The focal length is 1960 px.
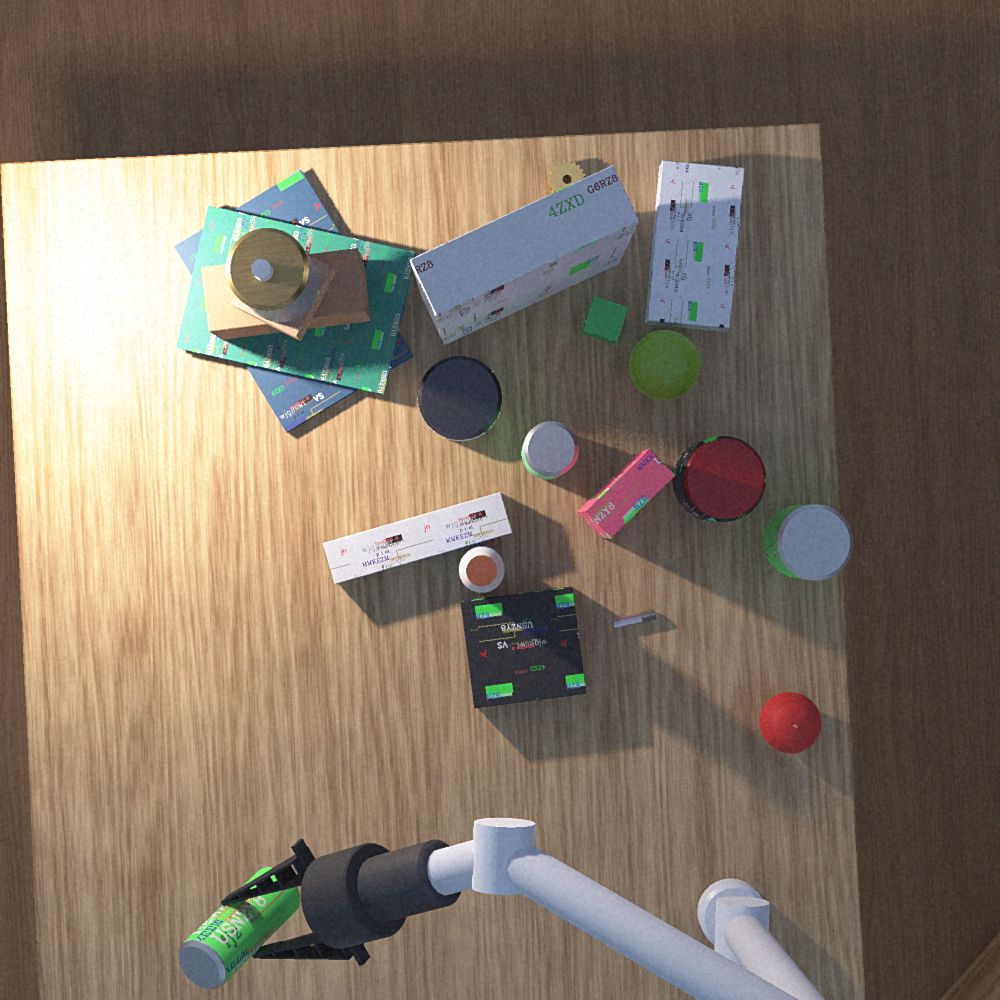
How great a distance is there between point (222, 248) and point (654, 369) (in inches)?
17.85

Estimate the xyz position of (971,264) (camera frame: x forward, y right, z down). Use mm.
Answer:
(2937, 708, -353)

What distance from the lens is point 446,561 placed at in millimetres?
2002

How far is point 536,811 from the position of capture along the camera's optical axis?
199.9 centimetres

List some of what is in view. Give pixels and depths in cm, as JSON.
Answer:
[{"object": "gear", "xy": [562, 173], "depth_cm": 199.2}, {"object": "box", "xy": [523, 647], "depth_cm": 196.7}]

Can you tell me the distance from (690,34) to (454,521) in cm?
125.7

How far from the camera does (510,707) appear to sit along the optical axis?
2001 millimetres

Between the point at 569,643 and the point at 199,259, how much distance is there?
539 mm

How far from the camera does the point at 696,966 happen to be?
60.07 inches

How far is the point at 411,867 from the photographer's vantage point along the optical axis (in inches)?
66.29

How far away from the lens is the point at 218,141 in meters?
2.937

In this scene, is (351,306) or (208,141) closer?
(351,306)

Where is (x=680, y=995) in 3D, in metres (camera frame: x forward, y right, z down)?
(1.998, 0.184, 0.506)

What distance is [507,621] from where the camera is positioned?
196.8cm

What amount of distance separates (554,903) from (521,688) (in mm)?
391

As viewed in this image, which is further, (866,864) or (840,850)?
(866,864)

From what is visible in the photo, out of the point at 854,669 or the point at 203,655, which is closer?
the point at 203,655

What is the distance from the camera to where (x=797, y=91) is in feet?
9.644
